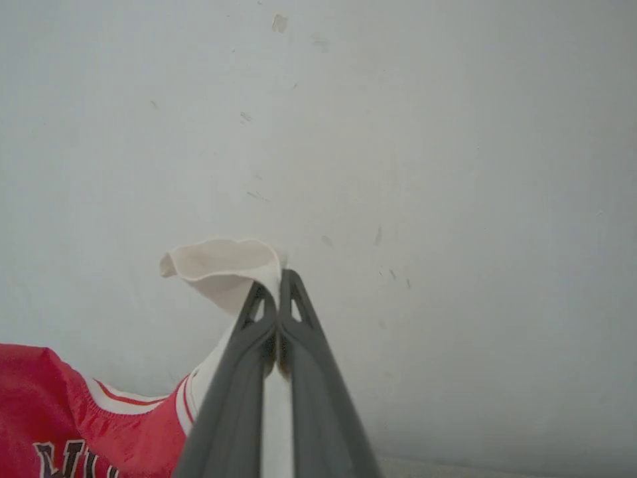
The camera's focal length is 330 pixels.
Question: Farther one, the spot at pixel x=359, y=301 or the spot at pixel x=588, y=160?
A. the spot at pixel x=359, y=301
B. the spot at pixel x=588, y=160
Answer: A.

Question: Which one is farther, camera-wise: the spot at pixel x=381, y=289 or the spot at pixel x=134, y=302?
A. the spot at pixel x=381, y=289
B. the spot at pixel x=134, y=302
Answer: B.

Question: How far off is the spot at pixel x=381, y=289 from the spot at pixel x=26, y=319?
A. 404 mm
B. 713 mm
C. 228 mm
Answer: B.

Question: What's the camera depth reading for the spot at pixel x=620, y=202?
A. 347 mm
B. 506 mm
Answer: A.

